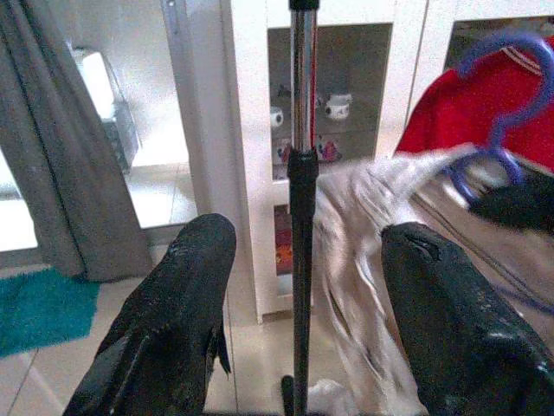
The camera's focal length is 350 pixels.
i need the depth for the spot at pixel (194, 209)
Around 127.8 centimetres
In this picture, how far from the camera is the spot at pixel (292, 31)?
Around 29.3 centimetres
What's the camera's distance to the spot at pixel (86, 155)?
Around 87.0 centimetres
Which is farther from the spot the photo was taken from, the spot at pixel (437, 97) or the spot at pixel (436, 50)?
The spot at pixel (436, 50)
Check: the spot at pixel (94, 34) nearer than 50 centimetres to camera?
Nope
